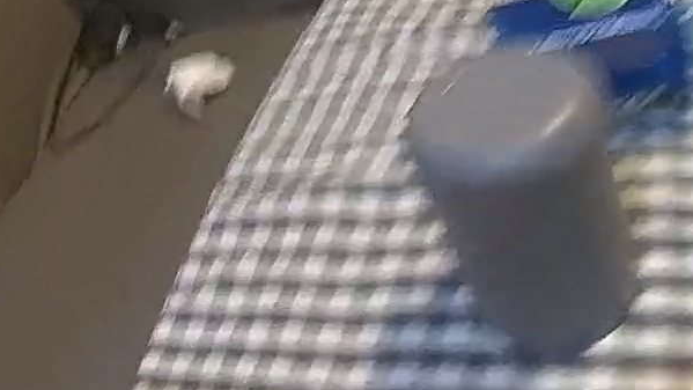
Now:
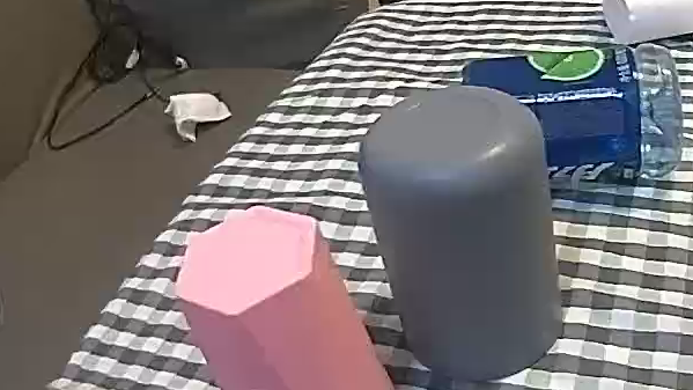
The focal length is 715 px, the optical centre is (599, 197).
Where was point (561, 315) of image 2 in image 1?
[639, 267]
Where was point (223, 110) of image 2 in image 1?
[226, 74]
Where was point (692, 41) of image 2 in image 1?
out of view
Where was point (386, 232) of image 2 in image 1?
[450, 225]
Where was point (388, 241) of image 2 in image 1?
[453, 234]
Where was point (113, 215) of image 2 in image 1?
[135, 206]
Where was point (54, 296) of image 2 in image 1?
[92, 303]
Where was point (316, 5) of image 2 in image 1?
out of view
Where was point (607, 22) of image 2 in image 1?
out of view
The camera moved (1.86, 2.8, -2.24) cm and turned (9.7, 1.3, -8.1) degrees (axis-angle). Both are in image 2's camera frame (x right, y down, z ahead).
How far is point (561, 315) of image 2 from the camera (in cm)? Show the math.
Match in image 1: (639, 267)
Lens distortion: small
With the camera's turn undone = (639, 267) rotated by (-9.7, -1.3, 8.1) degrees = (604, 396)
Disparity in y = 396 − 315 = 81 px
Pixels from centre = 396 − 197 = 199 px
Depth = (focal length × move down − pixels from centre × move ahead) / disparity = (715 × 2.8 − 199 × (-2.24)) / 81 = (2002 − (-445.76)) / 81 = 2447.76 / 81 = 30.2 cm
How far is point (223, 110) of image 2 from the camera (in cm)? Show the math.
Match in image 1: (226, 74)
Lens distortion: too large to triangulate
Depth ≈ 85.9 cm
